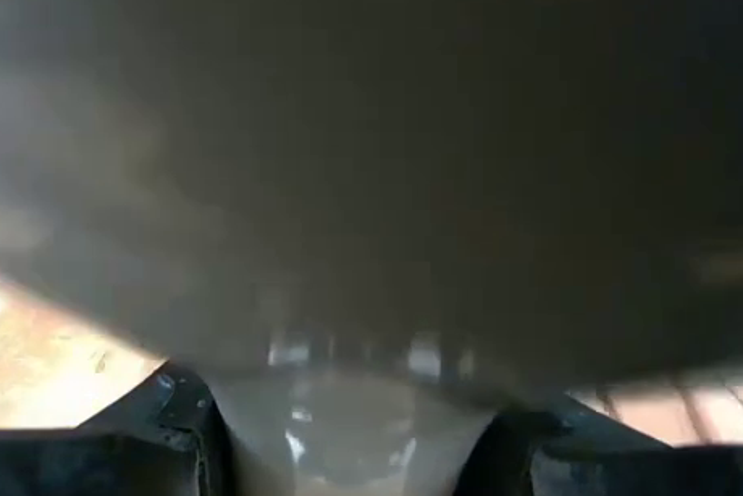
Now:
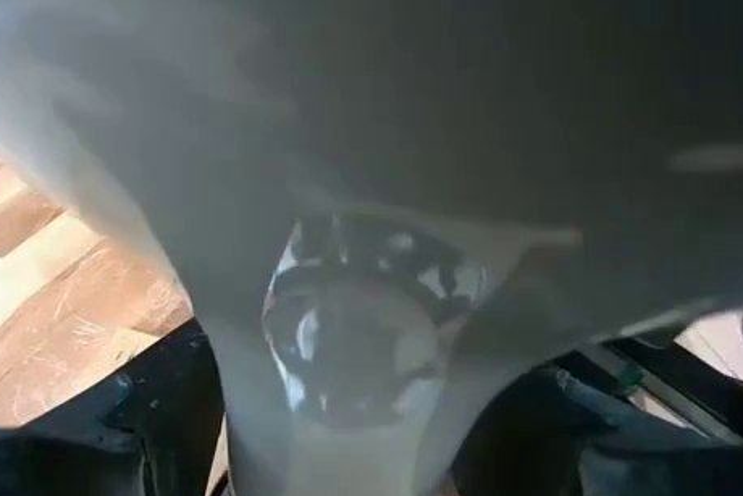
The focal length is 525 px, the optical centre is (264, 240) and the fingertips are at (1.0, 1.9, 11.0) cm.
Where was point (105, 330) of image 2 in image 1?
[82, 330]
